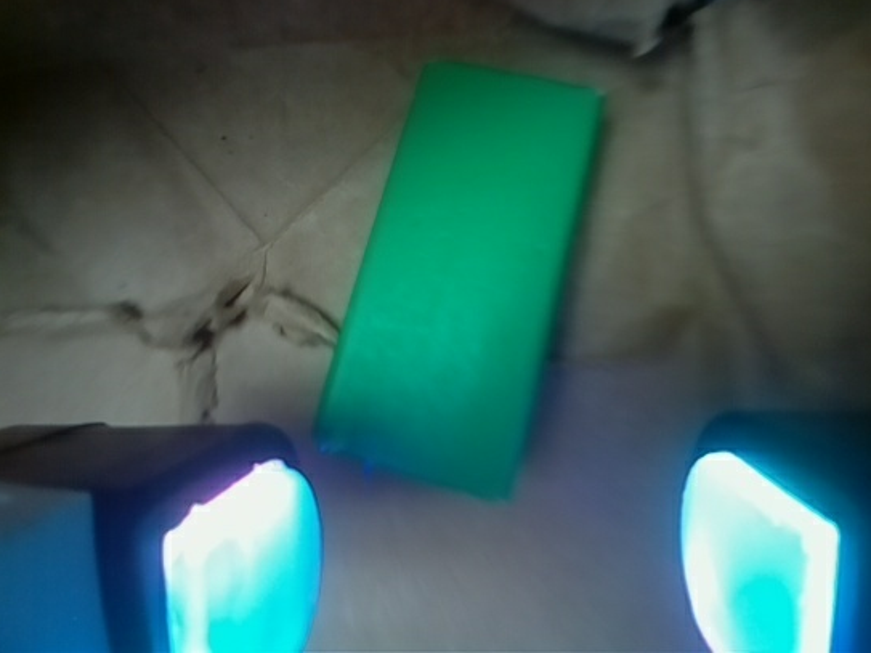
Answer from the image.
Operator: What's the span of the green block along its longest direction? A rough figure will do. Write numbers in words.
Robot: six centimetres
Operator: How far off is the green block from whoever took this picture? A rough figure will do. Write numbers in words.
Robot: seven centimetres
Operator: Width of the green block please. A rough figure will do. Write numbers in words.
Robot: three centimetres
